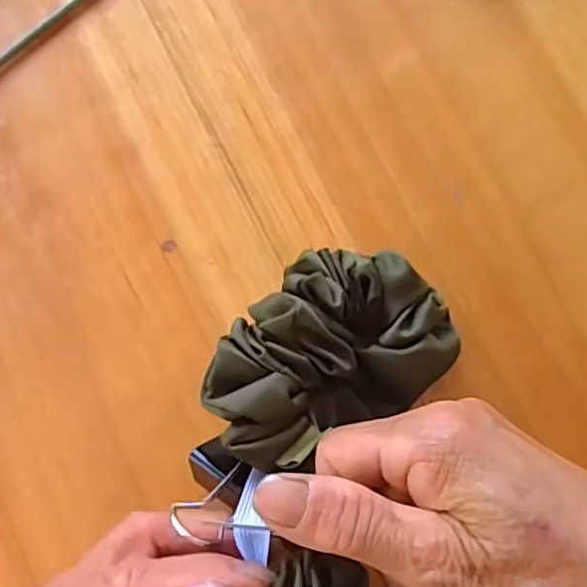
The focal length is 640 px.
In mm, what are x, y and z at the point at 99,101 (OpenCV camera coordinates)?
(-85, -83, 289)

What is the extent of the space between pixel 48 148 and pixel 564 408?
0.238m

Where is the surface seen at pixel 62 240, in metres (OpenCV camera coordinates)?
(-0.097, -0.022, 0.273)

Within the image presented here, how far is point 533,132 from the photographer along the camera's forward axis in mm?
274

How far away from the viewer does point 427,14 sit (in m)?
0.290

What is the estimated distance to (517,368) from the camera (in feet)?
0.824

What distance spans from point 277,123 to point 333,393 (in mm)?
120

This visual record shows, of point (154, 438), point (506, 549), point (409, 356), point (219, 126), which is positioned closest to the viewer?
point (506, 549)

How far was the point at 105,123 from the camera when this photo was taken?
286 millimetres

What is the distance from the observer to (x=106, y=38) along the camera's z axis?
0.967 feet

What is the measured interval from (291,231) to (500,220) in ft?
0.279

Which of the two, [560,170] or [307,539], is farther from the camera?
[560,170]

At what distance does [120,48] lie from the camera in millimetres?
293

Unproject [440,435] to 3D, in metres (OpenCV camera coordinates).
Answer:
(0.041, 0.039, 0.176)

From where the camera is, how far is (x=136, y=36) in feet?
0.967

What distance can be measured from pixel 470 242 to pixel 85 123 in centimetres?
17.2

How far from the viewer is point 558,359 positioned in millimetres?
252

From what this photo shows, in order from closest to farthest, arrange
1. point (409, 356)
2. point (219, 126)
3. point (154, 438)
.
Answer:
point (409, 356) < point (154, 438) < point (219, 126)

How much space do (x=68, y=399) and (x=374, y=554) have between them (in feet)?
0.475

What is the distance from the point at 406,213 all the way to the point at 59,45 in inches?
6.71

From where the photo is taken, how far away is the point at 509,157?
0.272 m

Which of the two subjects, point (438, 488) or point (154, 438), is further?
point (154, 438)

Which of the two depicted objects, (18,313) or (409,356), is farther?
(18,313)
